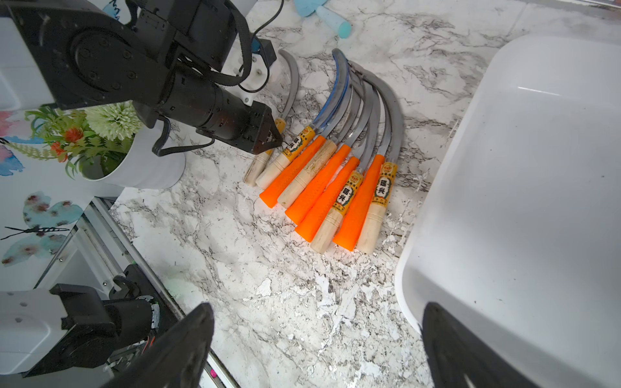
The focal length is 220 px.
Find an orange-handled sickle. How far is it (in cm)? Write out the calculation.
Position in the image: (283, 179)
Edge pixels: (264, 202), (325, 138)
Size in the image = √((325 − 264)² + (202 − 138)²) = 88 px
True size ≈ 14.2 cm
Depth = focal length × true size ÷ size in the image = 220 × 14.2 ÷ 88 = 35.5 cm
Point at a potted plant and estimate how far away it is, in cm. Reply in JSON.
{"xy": [98, 139], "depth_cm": 32.0}
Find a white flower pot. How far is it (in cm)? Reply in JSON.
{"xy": [145, 170], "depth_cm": 37.0}
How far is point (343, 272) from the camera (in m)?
0.318
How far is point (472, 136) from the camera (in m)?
0.313
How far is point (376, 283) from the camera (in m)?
0.302
